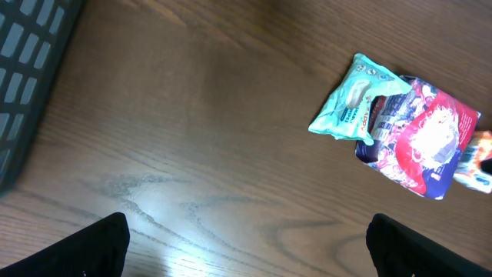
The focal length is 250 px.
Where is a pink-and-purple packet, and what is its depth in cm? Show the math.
Pixel: (423, 123)
Opposite edges: (394, 181), (440, 90)
Apparent span = √((440 - 394)² + (181 - 90)²) = 102 px
True span ≈ 13.0 cm
Depth = focal length × true span / apparent span = 250 × 13.0 / 102 = 31.9 cm
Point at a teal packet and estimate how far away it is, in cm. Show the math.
Pixel: (371, 81)
Opposite edges: (340, 138), (385, 68)
Apparent span = √((385 - 340)² + (138 - 68)²) = 83 px
True span ≈ 10.6 cm
Depth = focal length × true span / apparent span = 250 × 10.6 / 83 = 31.9 cm
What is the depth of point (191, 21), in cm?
31.2
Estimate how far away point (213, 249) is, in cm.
32.4
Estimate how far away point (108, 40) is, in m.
0.295
